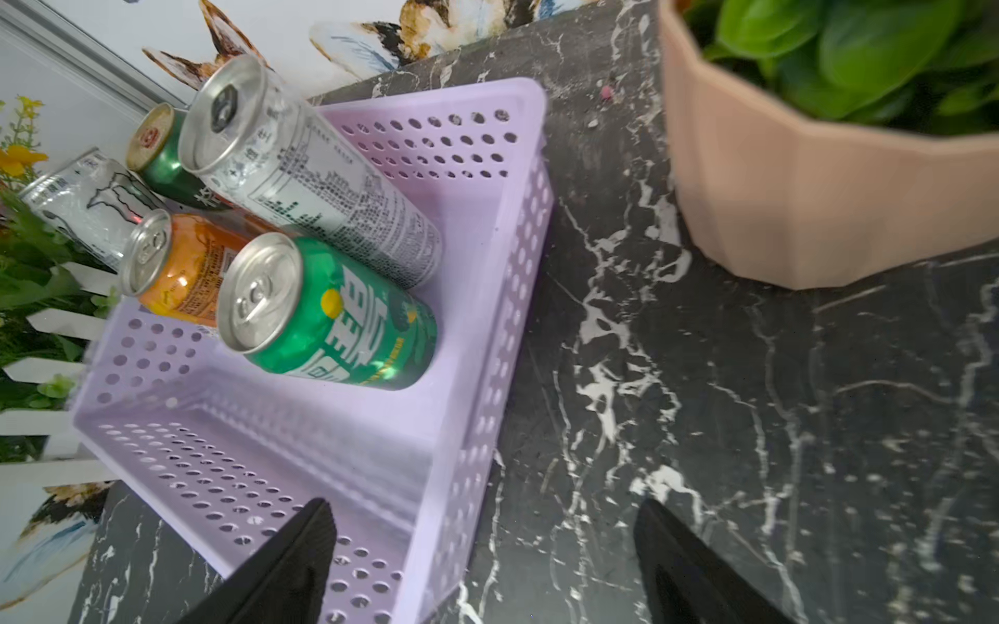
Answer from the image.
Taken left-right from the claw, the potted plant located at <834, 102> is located 9.2 cm to the right.
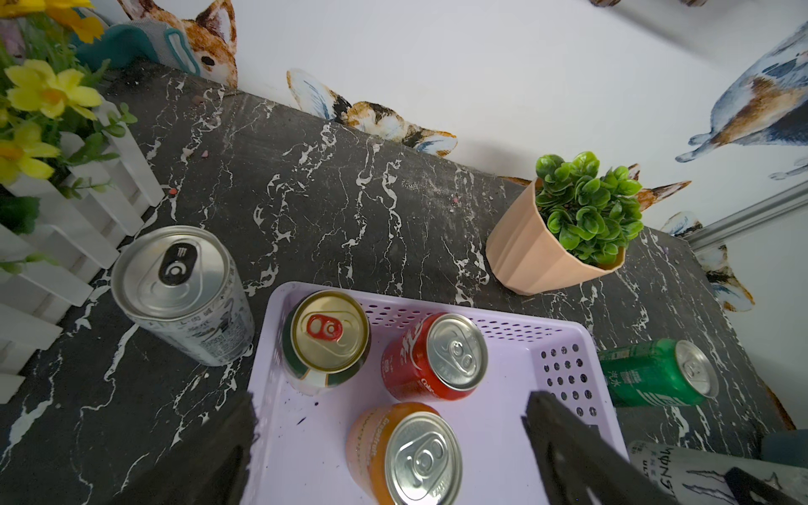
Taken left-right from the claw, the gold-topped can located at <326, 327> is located 4.8 cm to the left.
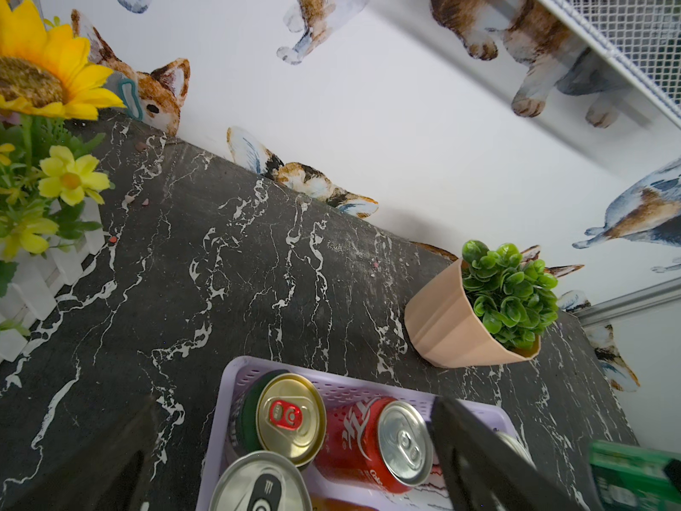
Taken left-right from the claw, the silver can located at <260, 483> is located 2.1 cm to the left.
